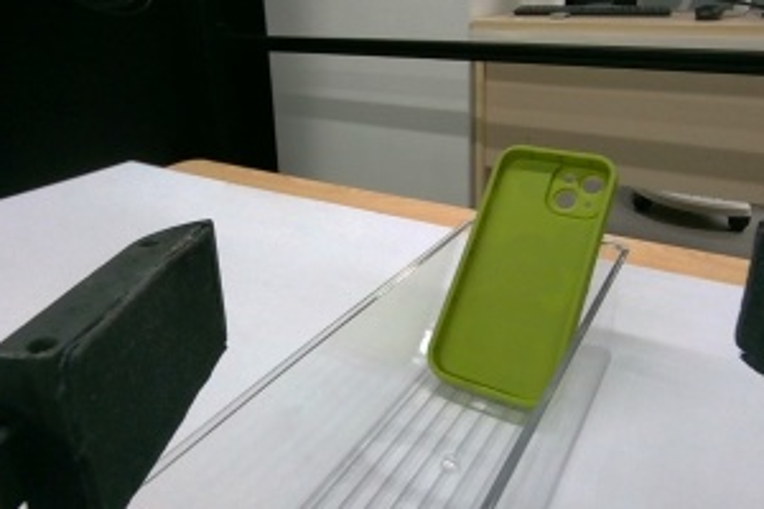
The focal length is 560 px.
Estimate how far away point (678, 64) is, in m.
1.017
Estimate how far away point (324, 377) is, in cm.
24.1
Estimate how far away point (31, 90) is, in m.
1.340
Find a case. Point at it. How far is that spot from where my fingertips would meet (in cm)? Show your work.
Where the fingertips would meet: at (472, 237), depth ≈ 11.2 cm
Case: at (523, 273), depth ≈ 32.0 cm
Forward = object depth - fingertip depth = 32.0 - 11.2 = 20.8 cm
Right of the fingertips ≈ 4.6 cm
Down from the fingertips ≈ 3.3 cm
Straight-line distance = √(forward² + right² + down²) = √(20.8² + 4.6² + 3.3²) = 21.6 cm
